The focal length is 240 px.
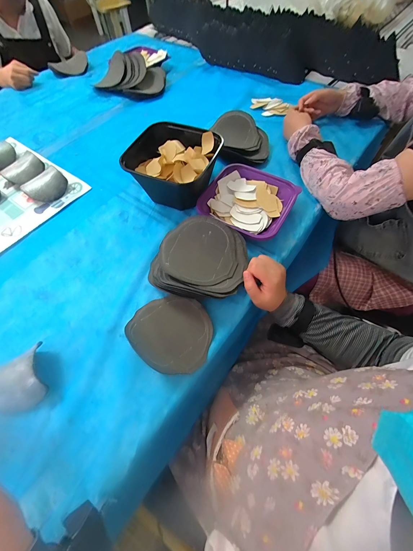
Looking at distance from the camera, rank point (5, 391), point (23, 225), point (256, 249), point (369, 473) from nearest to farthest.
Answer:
point (369, 473) < point (5, 391) < point (256, 249) < point (23, 225)

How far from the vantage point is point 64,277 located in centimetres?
48.3

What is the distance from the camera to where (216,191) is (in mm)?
549

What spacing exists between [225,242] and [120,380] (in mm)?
295

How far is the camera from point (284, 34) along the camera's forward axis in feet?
2.443

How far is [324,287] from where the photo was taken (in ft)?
2.167

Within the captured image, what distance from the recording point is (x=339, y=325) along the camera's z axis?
0.433 m

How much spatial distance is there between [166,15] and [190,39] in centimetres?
16.4

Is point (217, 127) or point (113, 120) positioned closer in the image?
point (217, 127)

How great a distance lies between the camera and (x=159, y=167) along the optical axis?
1.694 feet

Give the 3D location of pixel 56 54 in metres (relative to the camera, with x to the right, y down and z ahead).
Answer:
(-0.711, -1.043, 1.135)

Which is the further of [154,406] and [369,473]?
[154,406]

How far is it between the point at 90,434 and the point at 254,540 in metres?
0.255

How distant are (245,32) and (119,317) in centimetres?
100.0

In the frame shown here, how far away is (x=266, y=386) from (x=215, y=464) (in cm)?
16.4

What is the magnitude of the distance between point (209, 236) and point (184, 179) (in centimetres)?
14.0

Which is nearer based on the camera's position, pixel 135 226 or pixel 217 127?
pixel 135 226

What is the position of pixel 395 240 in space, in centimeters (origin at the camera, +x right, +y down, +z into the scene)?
(47.4, -8.8, 60.1)

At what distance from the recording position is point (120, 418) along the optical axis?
1.183ft

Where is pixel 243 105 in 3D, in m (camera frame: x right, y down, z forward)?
(0.118, -0.545, 0.770)

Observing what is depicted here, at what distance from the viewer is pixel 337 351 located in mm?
438

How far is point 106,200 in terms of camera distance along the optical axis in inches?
23.00

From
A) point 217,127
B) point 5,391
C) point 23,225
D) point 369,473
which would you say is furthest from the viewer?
point 217,127
